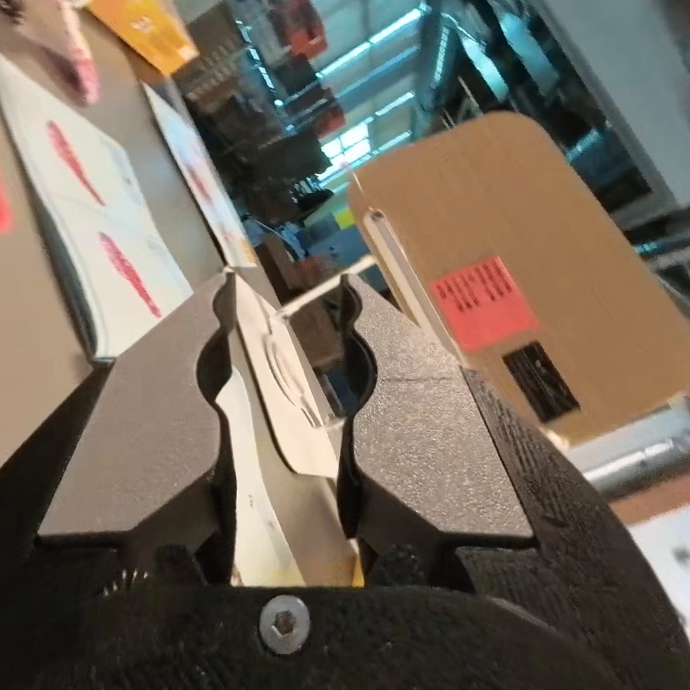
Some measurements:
Q: Tell me whether the surface at (158, 673) is closer to the camera than the surface at (57, 363). Reply YES or NO.
A: YES
Q: What's farther from the viewpoint: the surface at (126, 93) or the surface at (84, 385)?
A: the surface at (126, 93)
Q: Give me the range from the camera to the surface at (479, 202).
A: approximately 477 millimetres
Q: how far apart the surface at (84, 385) and the surface at (57, 363)
A: approximately 116 millimetres
